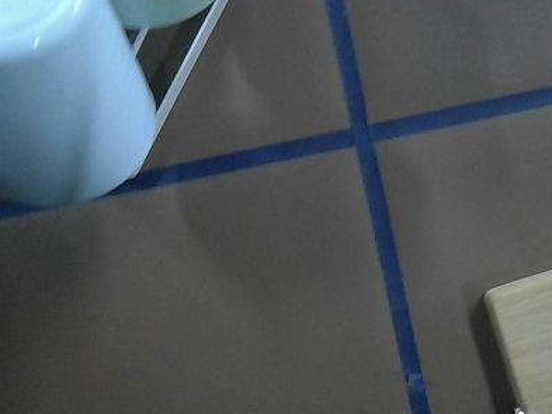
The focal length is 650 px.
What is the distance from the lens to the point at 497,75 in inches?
13.01

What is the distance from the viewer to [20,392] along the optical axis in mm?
360

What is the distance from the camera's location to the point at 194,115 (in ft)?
1.14

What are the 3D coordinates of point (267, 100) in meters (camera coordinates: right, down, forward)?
(-0.004, -0.055, 0.344)

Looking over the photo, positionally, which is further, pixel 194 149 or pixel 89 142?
pixel 194 149

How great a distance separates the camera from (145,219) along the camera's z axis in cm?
35.2

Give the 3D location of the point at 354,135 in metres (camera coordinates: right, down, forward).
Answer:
(0.041, -0.037, 0.339)

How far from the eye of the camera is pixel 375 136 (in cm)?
33.8

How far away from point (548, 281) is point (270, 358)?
150 mm

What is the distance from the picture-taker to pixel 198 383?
349mm

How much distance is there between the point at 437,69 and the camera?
1.096ft

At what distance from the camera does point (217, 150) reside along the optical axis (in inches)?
13.68

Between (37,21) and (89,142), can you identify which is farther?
(89,142)

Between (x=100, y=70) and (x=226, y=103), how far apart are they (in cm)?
13.3

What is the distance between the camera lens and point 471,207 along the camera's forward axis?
333 mm

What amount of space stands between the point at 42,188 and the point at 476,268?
8.31 inches

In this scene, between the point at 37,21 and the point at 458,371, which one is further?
the point at 458,371

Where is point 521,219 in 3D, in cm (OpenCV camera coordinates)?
(12.8, 0.6, 33.0)

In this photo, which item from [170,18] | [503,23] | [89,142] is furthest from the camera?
[503,23]

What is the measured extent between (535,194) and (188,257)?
0.18 m

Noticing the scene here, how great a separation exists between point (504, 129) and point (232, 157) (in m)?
0.14

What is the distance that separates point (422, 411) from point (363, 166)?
13.4cm

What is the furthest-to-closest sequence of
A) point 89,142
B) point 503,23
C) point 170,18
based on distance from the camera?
point 503,23, point 170,18, point 89,142
